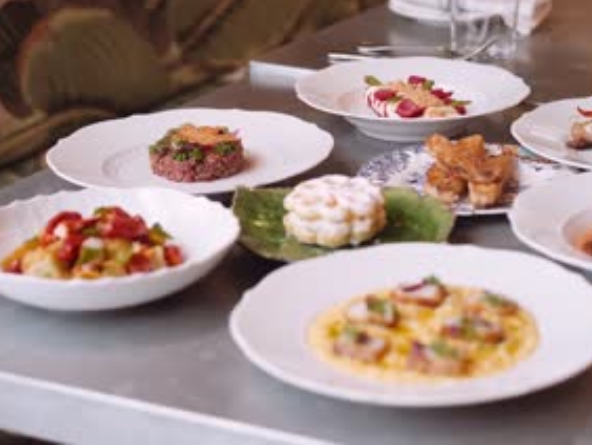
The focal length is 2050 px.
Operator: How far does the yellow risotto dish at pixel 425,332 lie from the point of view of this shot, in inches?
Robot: 56.9 in
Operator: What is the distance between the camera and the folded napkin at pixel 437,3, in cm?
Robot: 232.3 cm
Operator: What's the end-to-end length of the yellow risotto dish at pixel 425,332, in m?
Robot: 0.159 m
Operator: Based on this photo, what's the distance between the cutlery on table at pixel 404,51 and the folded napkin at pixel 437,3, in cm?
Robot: 14.8 cm
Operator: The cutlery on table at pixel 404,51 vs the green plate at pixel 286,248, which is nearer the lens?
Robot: the green plate
